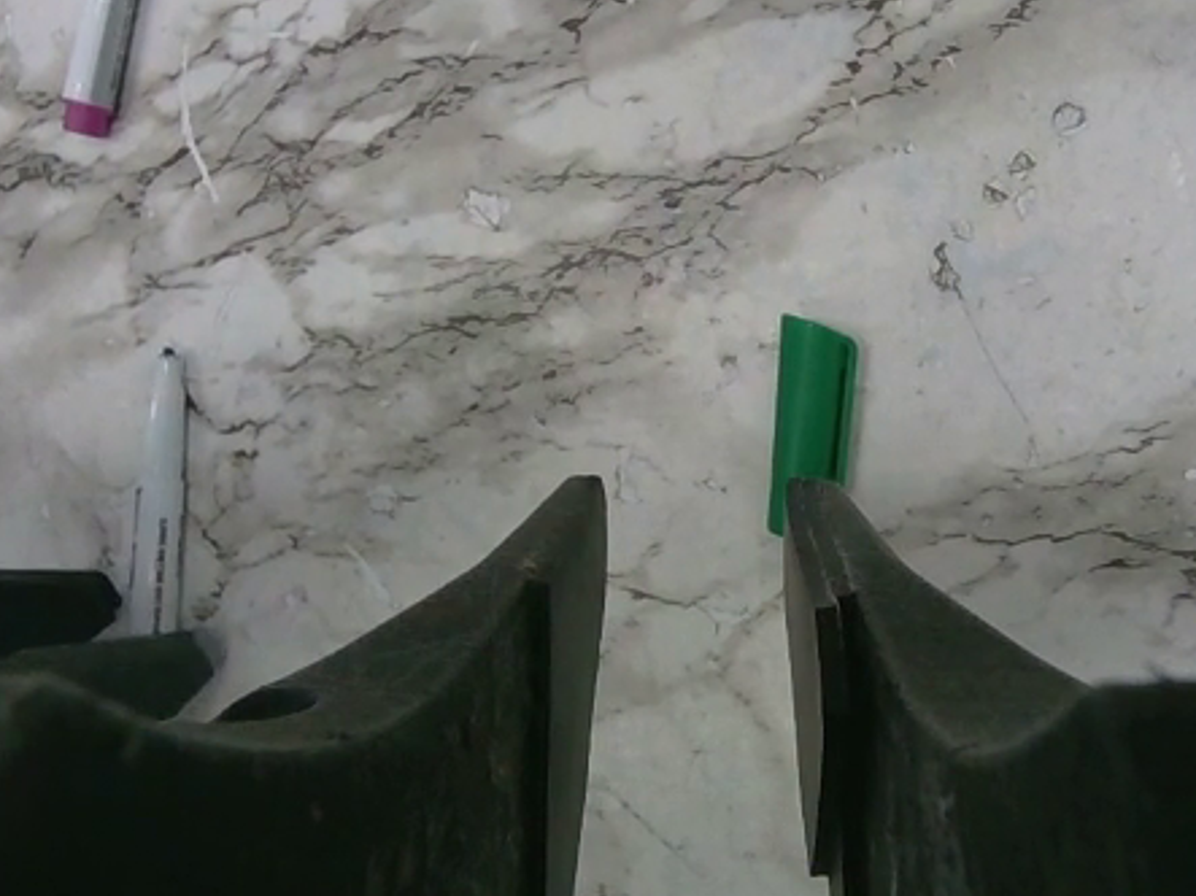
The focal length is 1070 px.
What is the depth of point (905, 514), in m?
0.203
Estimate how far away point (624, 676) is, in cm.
22.0
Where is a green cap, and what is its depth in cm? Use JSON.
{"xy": [822, 357], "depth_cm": 19.9}
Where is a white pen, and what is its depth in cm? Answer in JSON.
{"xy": [160, 500], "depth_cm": 25.3}
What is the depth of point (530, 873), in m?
0.089
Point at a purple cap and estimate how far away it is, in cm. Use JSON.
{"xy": [82, 120], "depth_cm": 25.1}
